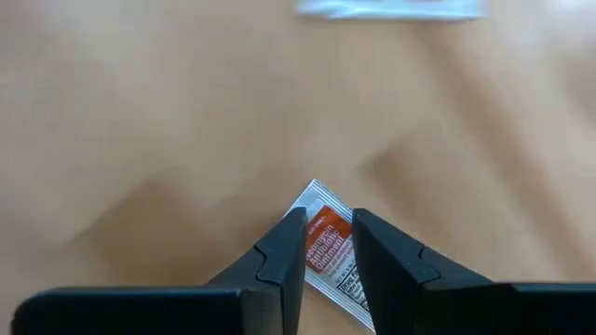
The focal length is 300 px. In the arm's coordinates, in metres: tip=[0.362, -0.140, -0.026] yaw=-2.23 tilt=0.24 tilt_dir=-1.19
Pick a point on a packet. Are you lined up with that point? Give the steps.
Packet: pixel (317, 190)
Spot straight below the gripper: (328, 220)
Gap right in the image ≈ -0.007 m
Gap up in the image ≈ 0.014 m
Image right, in the arm's axes = (cos(yaw), sin(yaw)) = (cos(-2.23), sin(-2.23)) = (-0.612, -0.790)
Image up, in the arm's axes = (-sin(yaw), cos(yaw)) = (0.790, -0.612)
Move = gap right × image right + gap up × image up = -0.007 × (-0.612, -0.790) + 0.014 × (0.790, -0.612) = (0.015, -0.003) m
Target = tip + move = (0.362, -0.140) + (0.015, -0.003) = (0.377, -0.143) m
Length of the move = √(0.015² + (-0.003)²) = 0.015 m
Lined up (within 0.02 m)? 0.015 < 0.02, so yes
